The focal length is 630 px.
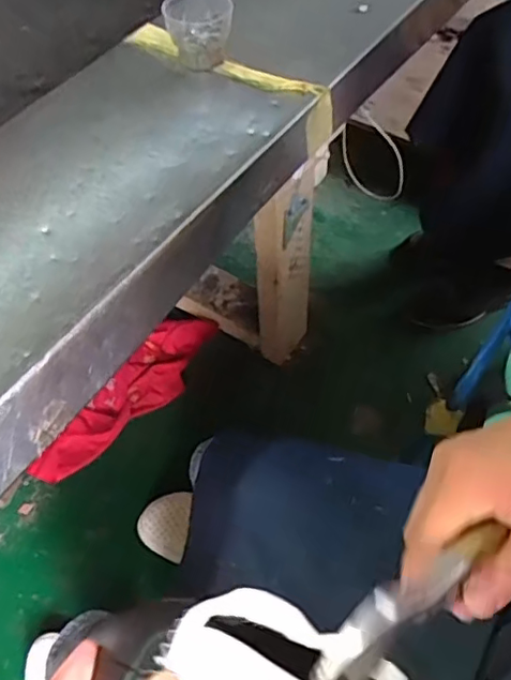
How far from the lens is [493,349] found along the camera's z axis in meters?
0.78

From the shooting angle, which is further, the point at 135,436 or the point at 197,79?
the point at 135,436

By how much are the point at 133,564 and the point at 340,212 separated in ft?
2.98

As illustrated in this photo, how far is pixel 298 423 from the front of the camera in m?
1.20

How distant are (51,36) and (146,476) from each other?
2.322 ft

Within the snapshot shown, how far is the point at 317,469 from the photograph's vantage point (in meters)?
0.53

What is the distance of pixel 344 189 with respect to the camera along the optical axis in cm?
154.4

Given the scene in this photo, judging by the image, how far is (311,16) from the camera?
2.240 feet

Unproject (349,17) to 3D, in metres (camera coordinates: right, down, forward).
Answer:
(0.100, -0.341, 0.675)

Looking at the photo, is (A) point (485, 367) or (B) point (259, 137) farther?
(A) point (485, 367)

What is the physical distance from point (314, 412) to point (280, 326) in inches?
7.89

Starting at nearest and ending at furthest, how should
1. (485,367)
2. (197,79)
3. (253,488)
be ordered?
(253,488), (197,79), (485,367)

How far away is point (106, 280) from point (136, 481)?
0.72 metres

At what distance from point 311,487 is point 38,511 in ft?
2.38

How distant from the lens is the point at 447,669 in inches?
16.82

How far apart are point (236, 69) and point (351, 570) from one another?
461mm

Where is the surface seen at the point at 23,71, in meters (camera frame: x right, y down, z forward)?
(-0.256, -0.296, 0.692)

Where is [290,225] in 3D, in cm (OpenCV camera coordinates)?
(5.2, -16.7, 92.4)

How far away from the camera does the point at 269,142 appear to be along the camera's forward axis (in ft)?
1.77

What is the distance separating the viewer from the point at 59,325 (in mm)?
435

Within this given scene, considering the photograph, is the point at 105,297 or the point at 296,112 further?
the point at 296,112

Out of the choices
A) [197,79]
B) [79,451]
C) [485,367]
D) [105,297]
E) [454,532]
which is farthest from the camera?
[79,451]

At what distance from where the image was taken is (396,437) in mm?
1157
